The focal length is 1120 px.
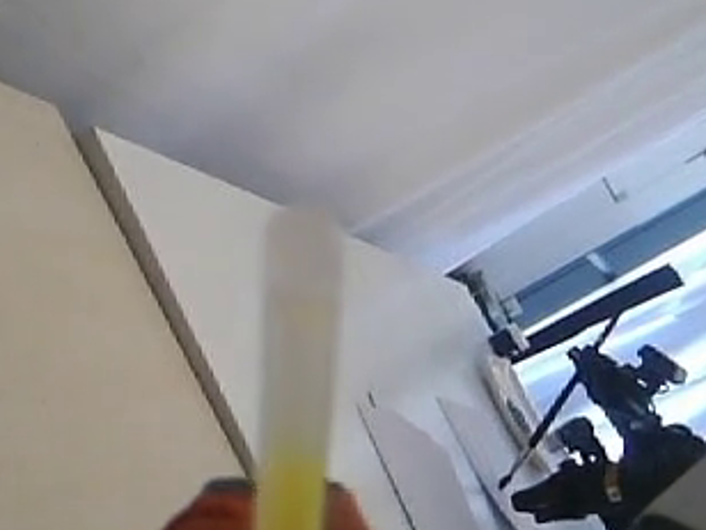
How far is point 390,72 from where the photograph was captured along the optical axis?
3.042ft

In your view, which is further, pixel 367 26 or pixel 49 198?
pixel 367 26

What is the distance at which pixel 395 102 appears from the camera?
977mm

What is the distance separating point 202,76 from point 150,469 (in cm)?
38.3

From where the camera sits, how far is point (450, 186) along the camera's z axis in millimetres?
1221

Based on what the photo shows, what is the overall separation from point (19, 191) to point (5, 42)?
0.519 feet

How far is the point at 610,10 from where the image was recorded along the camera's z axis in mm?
1054

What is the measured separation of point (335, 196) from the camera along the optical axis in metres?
1.084

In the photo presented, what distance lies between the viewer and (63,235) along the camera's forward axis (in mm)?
537

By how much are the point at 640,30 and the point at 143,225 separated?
68.6cm

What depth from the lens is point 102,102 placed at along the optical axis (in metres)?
0.745

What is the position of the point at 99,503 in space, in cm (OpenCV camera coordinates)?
(-9.6, 9.1, 42.4)

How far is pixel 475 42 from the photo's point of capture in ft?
3.167

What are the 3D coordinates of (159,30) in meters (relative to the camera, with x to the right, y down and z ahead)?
(-0.124, -0.150, 0.714)

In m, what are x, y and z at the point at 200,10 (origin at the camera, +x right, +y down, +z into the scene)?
(-0.098, -0.164, 0.719)

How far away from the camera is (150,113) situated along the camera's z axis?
79.1 centimetres

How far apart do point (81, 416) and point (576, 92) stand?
843 mm

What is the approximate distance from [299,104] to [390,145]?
0.178 m

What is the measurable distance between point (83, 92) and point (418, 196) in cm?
52.8
